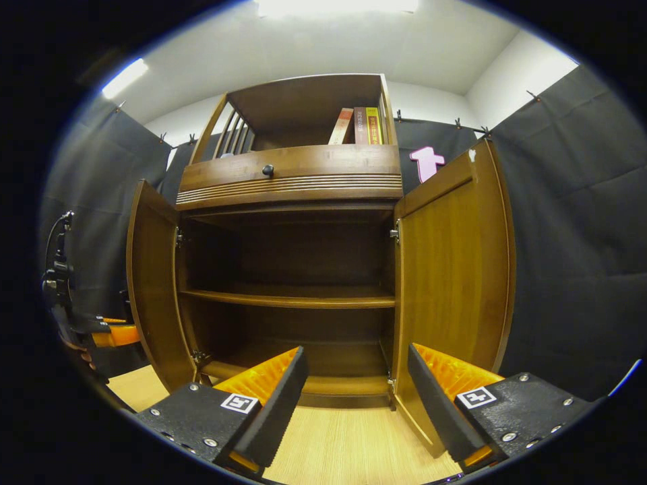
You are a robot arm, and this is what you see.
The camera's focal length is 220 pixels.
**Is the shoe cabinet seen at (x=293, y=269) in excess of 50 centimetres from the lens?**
yes

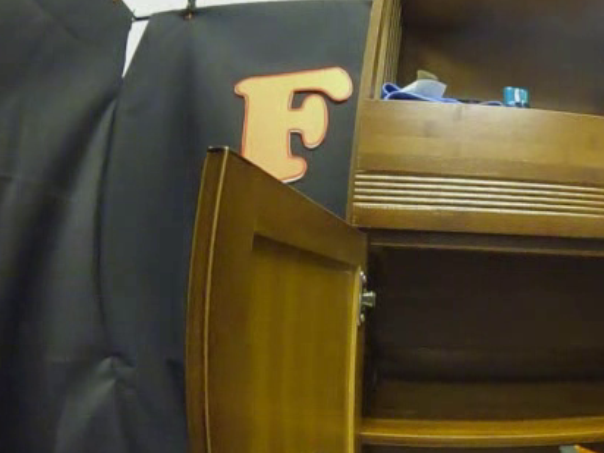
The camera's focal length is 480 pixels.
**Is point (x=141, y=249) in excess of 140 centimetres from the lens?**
no

